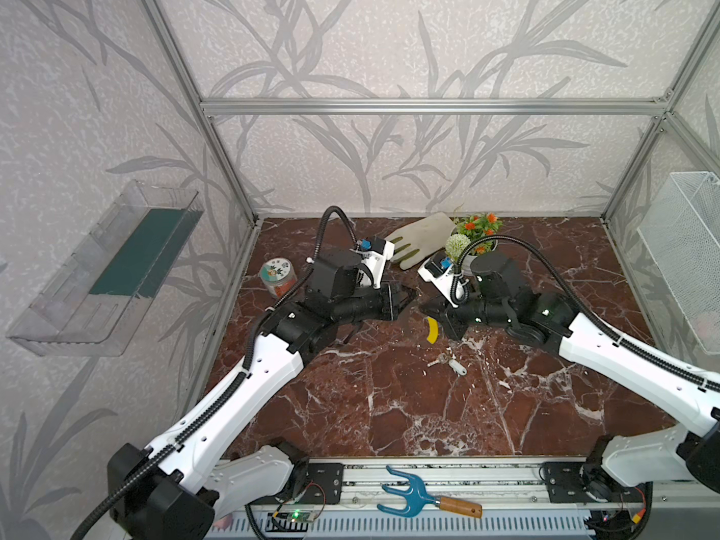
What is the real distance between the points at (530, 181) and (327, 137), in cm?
63.9
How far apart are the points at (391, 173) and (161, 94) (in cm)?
60.2
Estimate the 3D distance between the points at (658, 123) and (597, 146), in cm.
15.6
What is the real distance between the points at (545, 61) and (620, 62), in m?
0.180
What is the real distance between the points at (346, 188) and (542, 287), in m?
0.671
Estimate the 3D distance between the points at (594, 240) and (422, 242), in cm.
54.2
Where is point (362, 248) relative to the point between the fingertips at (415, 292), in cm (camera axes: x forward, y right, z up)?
-6.7, -9.3, 8.6
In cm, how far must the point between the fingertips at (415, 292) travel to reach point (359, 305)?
14.7
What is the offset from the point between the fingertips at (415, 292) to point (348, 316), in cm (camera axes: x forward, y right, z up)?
-12.7, -10.6, -2.4
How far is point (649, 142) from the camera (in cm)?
104.1
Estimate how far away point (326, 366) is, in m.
0.914
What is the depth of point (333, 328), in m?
0.550
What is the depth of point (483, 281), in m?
0.567
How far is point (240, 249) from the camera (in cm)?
122.1
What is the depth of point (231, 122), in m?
1.019
